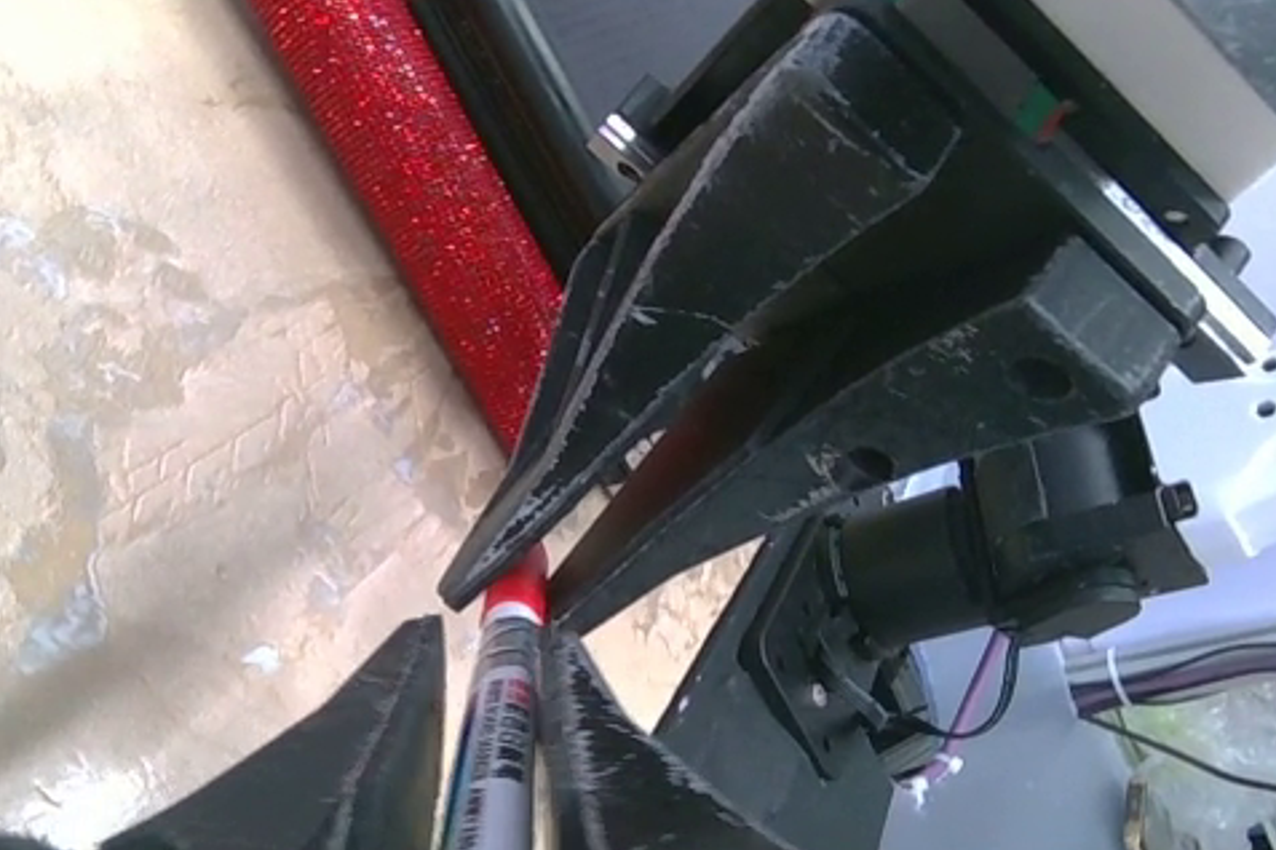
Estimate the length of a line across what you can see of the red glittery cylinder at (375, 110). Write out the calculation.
Actual span ≈ 3.9 cm
Edge pixels: (325, 142), (441, 70)
Apparent span = √((441 − 325)² + (142 − 70)²) = 137 px
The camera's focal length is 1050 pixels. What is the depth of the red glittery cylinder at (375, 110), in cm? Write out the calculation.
Depth = focal length × actual span ÷ apparent span = 1050 × 3.9 ÷ 137 = 29.9 cm
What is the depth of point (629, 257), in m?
0.187
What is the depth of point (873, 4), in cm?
11.9
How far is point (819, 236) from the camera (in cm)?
13.3
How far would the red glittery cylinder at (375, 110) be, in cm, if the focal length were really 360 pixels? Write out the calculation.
Depth = focal length × actual span ÷ apparent span = 360 × 3.9 ÷ 137 = 10.2 cm
